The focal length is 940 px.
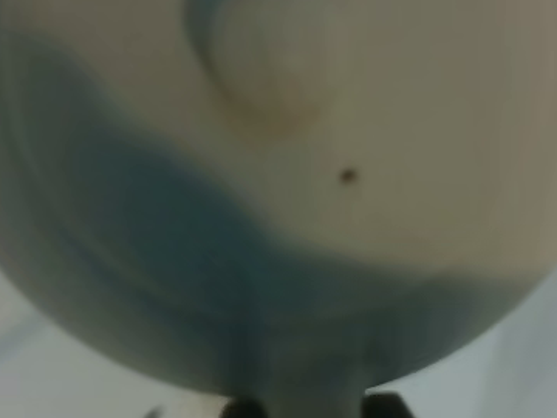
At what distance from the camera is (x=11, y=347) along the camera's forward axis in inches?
9.47

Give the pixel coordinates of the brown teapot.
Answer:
(274, 90)

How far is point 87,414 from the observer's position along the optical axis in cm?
27.8

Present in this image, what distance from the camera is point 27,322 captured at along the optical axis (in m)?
0.241

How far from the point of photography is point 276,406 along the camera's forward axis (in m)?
0.111
